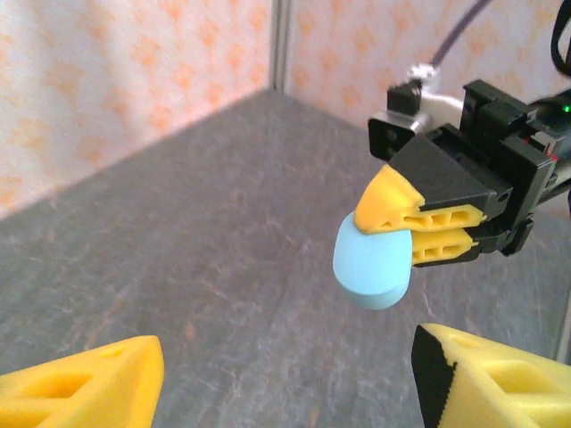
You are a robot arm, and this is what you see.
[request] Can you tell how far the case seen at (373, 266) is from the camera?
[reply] About 7.1 in.
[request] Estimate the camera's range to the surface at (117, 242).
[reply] About 19.8 in.
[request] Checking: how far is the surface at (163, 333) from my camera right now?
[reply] About 16.3 in.
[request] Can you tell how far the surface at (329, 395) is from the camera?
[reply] About 15.0 in.
